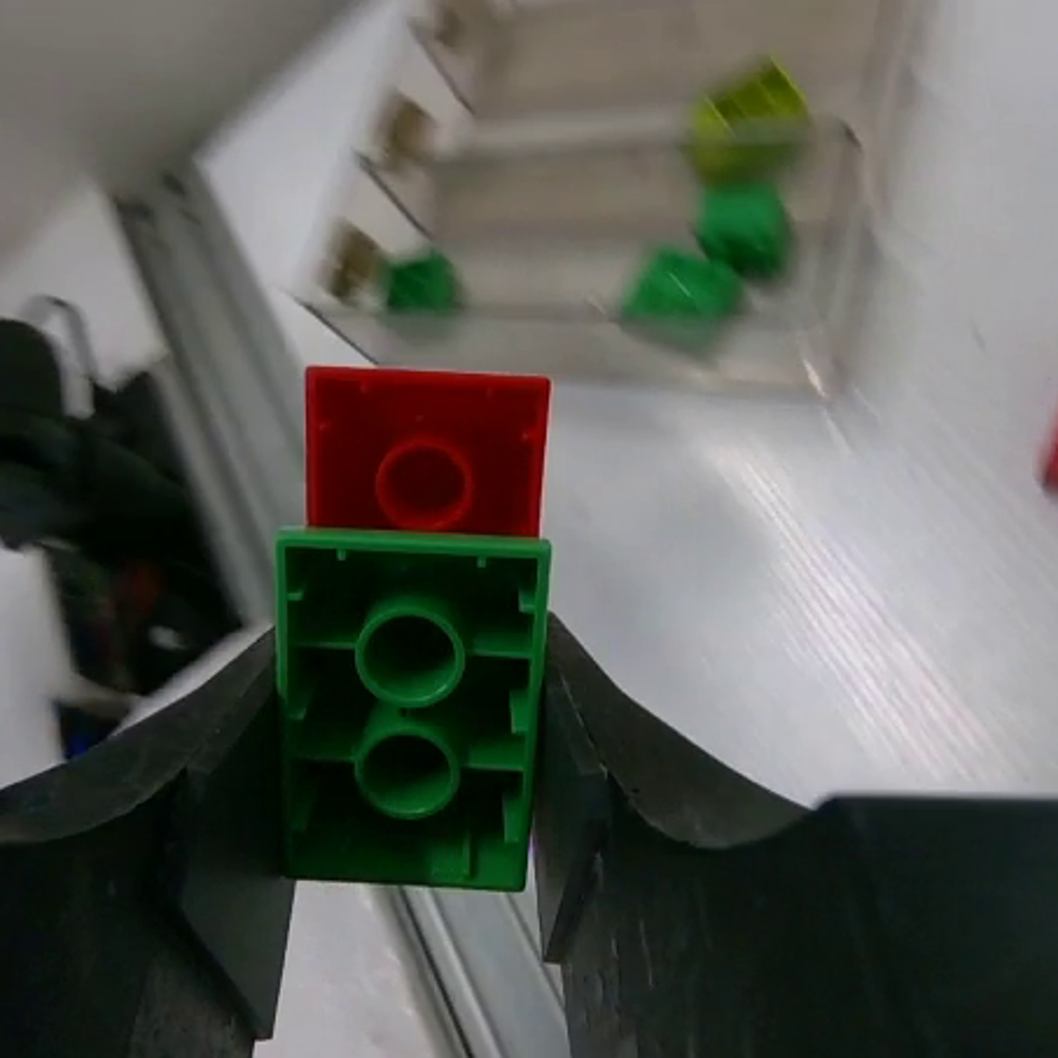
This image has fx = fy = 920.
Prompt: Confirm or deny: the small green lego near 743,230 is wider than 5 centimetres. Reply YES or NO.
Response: NO

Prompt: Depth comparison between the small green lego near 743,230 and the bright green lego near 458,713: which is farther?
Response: small green lego

